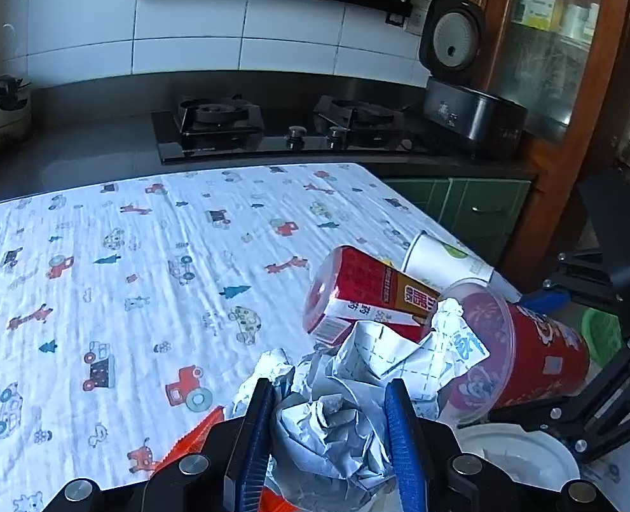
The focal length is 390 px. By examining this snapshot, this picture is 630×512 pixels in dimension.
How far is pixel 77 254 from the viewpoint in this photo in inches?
15.85

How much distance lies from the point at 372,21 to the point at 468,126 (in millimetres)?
512

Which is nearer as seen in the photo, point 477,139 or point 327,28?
point 477,139

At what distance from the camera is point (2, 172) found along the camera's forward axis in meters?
0.613

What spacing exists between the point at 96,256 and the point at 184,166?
1.036 feet

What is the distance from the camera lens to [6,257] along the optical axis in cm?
37.9

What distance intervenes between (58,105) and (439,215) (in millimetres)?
1117

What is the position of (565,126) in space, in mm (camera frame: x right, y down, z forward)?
(814, -449, 1054)

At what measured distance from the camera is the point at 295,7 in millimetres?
1040

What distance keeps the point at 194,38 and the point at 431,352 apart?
115.5cm

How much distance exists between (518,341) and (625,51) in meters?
1.232

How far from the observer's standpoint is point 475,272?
0.348 m

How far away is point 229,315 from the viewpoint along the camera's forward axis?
0.355 m

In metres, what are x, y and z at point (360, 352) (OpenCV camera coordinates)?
(0.015, 0.032, 0.126)

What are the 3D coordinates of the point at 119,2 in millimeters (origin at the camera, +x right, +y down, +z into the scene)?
(-539, -707, 815)

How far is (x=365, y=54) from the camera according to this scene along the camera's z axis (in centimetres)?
122.5

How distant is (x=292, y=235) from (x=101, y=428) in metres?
0.323

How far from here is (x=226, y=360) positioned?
30.8 centimetres

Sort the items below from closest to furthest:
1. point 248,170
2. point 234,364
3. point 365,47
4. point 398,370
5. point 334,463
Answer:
1. point 334,463
2. point 398,370
3. point 234,364
4. point 248,170
5. point 365,47

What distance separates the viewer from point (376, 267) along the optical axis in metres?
0.280

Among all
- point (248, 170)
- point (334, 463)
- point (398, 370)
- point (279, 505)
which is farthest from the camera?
point (248, 170)

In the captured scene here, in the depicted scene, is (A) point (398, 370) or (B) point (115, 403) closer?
(A) point (398, 370)

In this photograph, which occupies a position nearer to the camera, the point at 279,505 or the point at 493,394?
the point at 279,505
